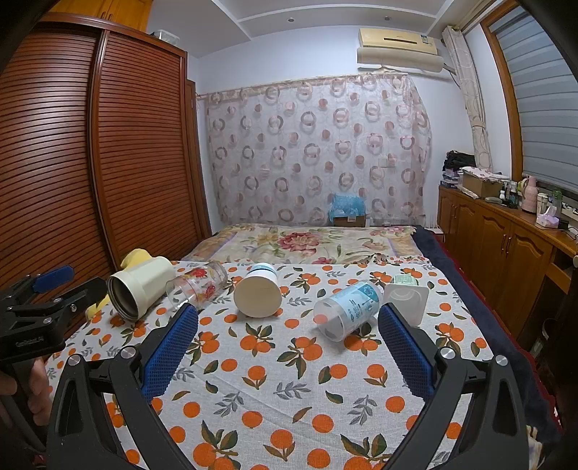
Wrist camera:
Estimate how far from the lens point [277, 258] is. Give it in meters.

approximately 1.160 m

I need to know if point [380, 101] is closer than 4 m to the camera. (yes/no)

yes

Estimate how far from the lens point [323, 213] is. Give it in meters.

approximately 2.211 m

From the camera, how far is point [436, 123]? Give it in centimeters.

approximately 159.7 cm

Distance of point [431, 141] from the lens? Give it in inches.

approximately 66.4 in

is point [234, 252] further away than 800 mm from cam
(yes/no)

yes

